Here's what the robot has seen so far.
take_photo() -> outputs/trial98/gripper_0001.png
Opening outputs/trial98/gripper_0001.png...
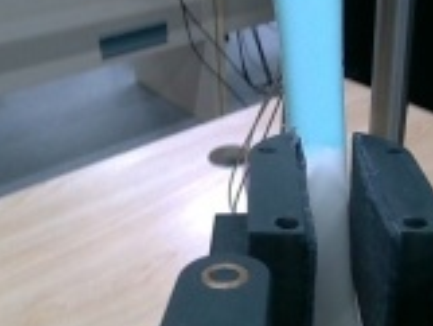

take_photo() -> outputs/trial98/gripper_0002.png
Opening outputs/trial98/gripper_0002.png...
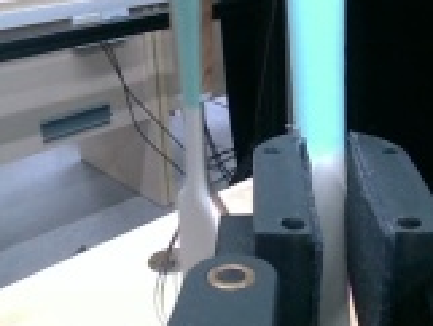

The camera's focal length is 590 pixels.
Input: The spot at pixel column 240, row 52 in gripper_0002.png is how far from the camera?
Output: 61.9 inches
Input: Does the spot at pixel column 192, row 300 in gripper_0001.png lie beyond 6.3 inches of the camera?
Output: No
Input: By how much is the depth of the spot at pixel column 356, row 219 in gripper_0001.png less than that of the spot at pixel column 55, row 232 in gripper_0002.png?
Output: 68.8 inches
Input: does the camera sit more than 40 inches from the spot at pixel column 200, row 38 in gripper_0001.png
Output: Yes
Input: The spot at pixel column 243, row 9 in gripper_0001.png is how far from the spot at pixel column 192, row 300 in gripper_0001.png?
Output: 70.5 inches
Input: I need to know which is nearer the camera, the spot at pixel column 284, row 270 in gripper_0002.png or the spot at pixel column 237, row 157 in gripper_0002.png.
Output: The spot at pixel column 284, row 270 in gripper_0002.png
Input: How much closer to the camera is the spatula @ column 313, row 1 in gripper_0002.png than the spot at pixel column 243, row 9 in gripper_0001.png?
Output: 66.6 inches
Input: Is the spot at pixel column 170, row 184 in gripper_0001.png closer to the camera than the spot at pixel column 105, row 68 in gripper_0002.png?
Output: Yes
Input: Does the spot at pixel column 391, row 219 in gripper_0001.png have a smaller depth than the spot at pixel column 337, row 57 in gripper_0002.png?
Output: Yes
